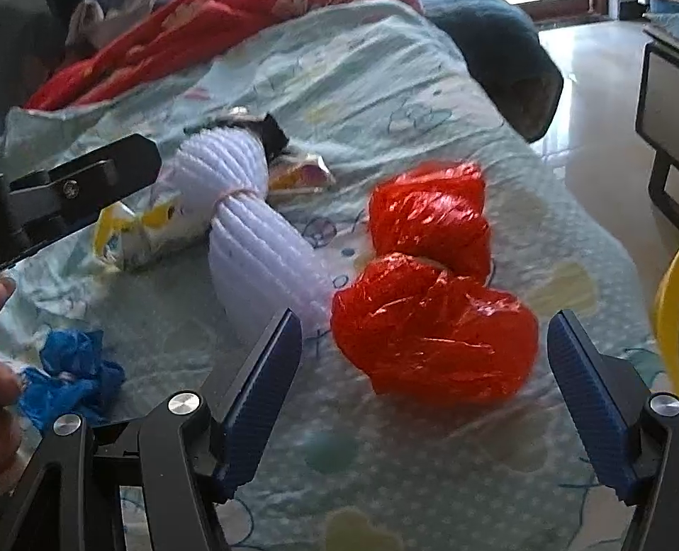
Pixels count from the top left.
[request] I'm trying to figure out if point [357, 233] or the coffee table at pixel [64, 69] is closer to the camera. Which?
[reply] not in this picture
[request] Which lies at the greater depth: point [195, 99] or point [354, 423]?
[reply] point [195, 99]
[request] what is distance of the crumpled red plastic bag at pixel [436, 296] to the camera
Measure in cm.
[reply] 15 centimeters
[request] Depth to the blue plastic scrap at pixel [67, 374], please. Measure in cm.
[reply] 21 centimeters
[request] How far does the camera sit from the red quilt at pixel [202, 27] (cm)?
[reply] 50 centimeters
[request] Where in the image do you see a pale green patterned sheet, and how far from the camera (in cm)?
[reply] [393, 487], 15 centimeters
